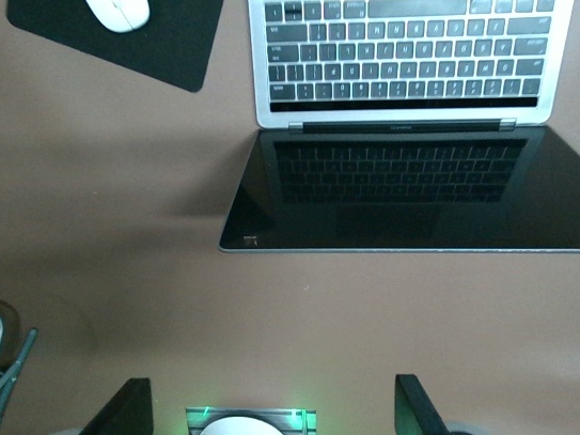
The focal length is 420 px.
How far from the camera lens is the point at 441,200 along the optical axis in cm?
31.8

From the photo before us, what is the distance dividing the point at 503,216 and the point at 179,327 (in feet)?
1.415

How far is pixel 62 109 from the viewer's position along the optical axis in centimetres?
46.5

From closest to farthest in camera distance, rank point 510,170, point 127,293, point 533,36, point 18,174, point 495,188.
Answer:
point 495,188
point 510,170
point 533,36
point 18,174
point 127,293

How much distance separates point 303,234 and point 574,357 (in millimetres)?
463

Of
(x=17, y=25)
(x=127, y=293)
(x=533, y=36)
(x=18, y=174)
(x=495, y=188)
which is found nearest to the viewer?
(x=495, y=188)

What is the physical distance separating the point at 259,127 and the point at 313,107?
6.4cm

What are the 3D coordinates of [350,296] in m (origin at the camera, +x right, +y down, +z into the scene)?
(0.077, 0.100, 0.519)

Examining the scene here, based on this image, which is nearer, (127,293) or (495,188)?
(495,188)

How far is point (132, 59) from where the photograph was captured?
43.8 cm

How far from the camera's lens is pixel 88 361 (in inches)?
23.53

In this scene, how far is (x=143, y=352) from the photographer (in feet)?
1.910

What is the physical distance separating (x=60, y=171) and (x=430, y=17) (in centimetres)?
43.8

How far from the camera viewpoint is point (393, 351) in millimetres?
544

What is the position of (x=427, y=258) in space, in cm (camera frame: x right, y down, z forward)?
(16.5, 4.9, 49.1)

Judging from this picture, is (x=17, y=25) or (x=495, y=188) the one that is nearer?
(x=495, y=188)

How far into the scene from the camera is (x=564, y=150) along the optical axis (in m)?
0.377

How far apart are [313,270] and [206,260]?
0.439 ft

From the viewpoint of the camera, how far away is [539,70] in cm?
40.1

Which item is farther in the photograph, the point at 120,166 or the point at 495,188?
the point at 120,166

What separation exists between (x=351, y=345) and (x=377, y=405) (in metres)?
0.113

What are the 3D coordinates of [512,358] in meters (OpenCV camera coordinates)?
(0.295, 0.187, 0.533)

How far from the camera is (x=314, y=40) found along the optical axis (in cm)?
41.0
